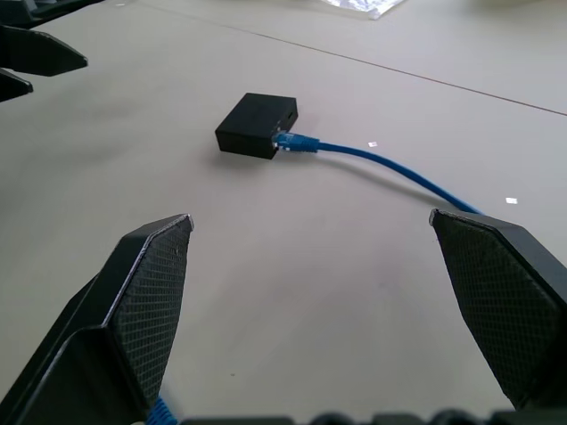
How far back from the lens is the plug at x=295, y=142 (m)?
0.237 meters
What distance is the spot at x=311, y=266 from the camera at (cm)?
17.6 centimeters
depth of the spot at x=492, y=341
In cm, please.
7.4 centimeters
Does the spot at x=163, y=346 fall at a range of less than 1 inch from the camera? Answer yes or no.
No
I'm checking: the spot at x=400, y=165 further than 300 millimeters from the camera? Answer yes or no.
No
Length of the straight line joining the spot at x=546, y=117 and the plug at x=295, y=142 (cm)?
16.7 centimeters
